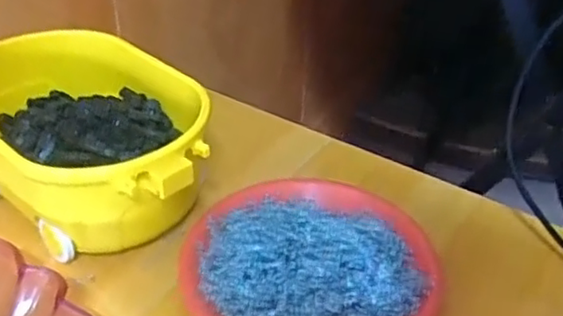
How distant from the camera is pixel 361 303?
1.515 ft

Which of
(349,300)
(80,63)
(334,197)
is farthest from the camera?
(80,63)

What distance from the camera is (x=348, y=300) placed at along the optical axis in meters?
0.464

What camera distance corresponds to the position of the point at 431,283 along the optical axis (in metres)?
0.470

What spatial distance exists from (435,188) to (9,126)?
0.410m

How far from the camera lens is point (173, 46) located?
5.013 ft

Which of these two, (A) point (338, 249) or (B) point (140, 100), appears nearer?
(A) point (338, 249)

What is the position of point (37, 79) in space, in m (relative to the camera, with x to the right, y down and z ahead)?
(-0.235, -0.076, 0.614)

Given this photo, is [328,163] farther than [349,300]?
Yes

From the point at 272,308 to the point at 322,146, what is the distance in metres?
0.229

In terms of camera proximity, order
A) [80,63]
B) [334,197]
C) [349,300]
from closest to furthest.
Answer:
[349,300] < [334,197] < [80,63]

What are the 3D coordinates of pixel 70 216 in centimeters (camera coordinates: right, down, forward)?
(-15.8, 4.4, 47.7)

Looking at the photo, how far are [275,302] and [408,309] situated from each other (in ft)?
0.317

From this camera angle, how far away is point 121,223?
1.611 feet

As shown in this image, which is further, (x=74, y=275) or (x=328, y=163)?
(x=328, y=163)

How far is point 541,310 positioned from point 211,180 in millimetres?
312

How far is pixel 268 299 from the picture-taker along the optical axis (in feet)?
1.529

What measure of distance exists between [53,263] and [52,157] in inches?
3.38

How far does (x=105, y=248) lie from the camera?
0.508m

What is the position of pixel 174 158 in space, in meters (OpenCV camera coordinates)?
(-0.079, 0.000, 0.472)

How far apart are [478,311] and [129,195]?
30.1 cm

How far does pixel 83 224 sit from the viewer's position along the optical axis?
48.1 centimetres

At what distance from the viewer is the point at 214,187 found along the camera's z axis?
60.7cm
